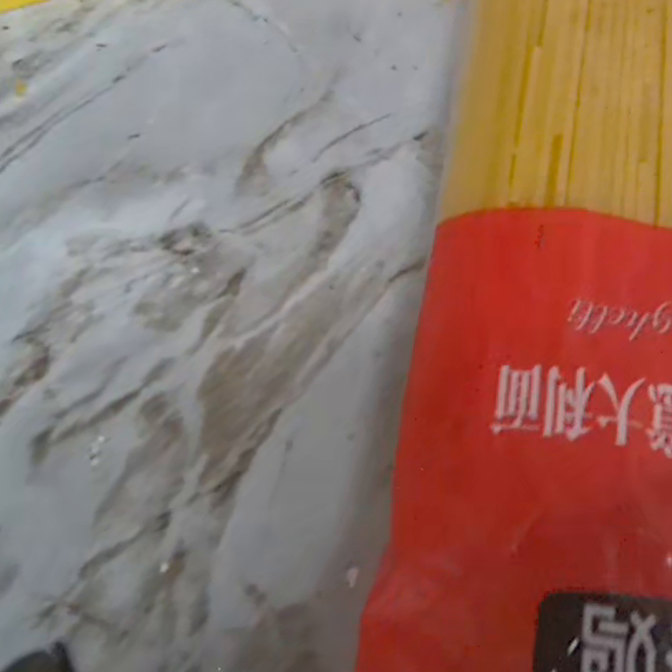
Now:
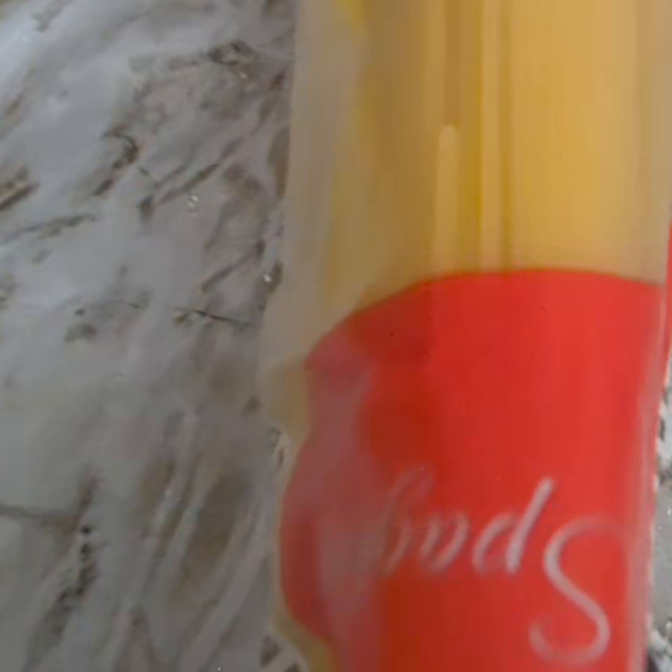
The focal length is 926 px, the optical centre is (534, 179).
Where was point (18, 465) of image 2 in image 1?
out of view
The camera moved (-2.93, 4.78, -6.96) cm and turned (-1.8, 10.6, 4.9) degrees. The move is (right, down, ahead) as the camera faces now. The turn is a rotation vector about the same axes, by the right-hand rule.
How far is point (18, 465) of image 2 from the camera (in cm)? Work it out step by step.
Match in image 1: out of view, so can't triangulate
Estimated depth ≈ 20.7 cm
